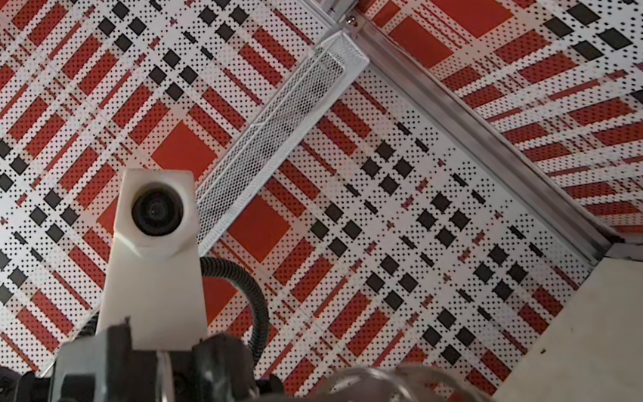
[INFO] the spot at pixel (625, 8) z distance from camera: 51 cm
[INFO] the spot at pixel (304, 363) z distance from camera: 75 cm
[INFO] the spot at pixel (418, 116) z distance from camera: 79 cm
